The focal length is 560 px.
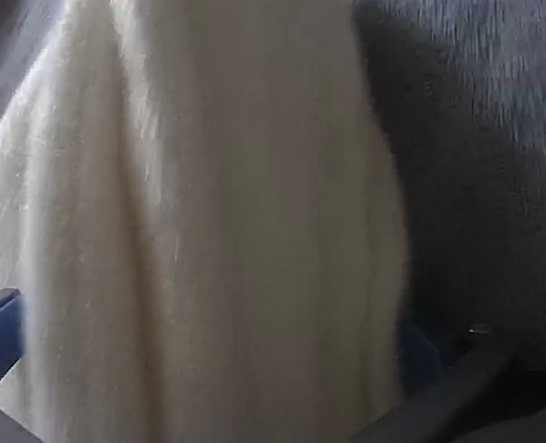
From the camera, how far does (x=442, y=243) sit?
0.14 meters

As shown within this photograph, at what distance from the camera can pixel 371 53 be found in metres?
0.17

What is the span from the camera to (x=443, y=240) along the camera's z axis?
141 millimetres

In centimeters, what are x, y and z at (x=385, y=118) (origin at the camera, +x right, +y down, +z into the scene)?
(3.4, -3.0, 16.6)

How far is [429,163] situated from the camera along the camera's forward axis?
0.15 m

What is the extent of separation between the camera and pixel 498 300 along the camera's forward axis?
0.13 metres

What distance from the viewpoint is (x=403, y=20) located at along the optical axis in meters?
0.17

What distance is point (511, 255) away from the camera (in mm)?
129

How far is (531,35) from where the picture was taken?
135 millimetres

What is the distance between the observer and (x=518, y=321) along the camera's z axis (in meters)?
0.12

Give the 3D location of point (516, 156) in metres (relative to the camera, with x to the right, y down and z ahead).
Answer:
(0.062, -0.015, 0.133)
